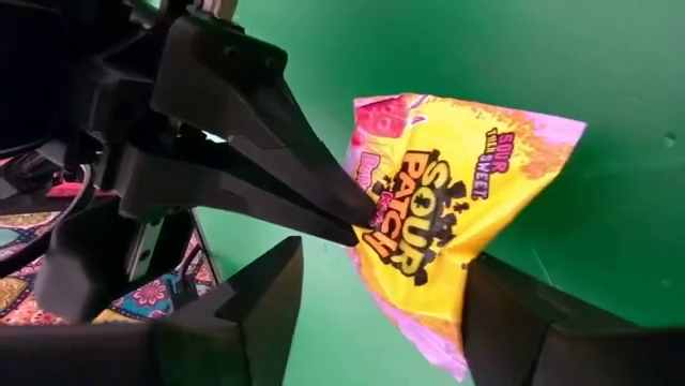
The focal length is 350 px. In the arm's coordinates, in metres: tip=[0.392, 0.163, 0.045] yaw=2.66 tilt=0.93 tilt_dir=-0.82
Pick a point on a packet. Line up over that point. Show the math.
Packet: pixel (453, 161)
Where the gripper would land: (379, 250)
Error right in the image ≈ 0.019 m
Error up in the image ≈ 0.028 m
Image right, in the arm's axes = (cos(yaw), sin(yaw)) = (cos(2.66), sin(2.66)) = (-0.886, 0.463)
Image up, in the arm's axes = (-sin(yaw), cos(yaw)) = (-0.463, -0.886)
Move = error right × image right + error up × image up = 0.019 × (-0.886, 0.463) + 0.028 × (-0.463, -0.886) = (-0.030, -0.016) m
Goal = tip + move = (0.392, 0.163) + (-0.030, -0.016) = (0.362, 0.147) m
Distance to move = √((-0.030)² + (-0.016)²) = 0.034 m
Lined up already (within 0.02 m)? 0.034 ≥ 0.02, so no
